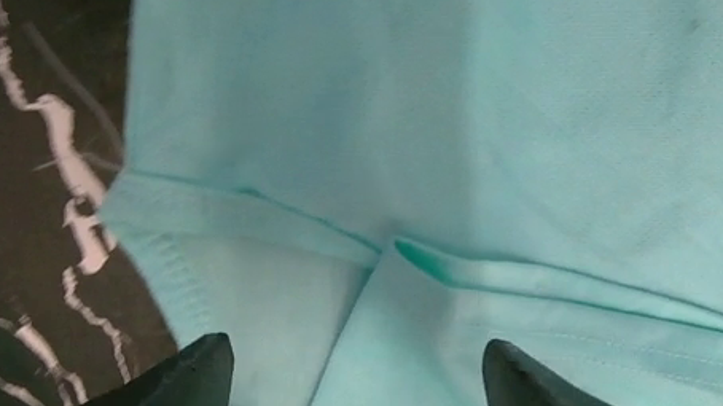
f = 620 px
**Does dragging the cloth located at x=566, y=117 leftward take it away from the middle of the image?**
no

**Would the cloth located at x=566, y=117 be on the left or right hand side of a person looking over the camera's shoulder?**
right

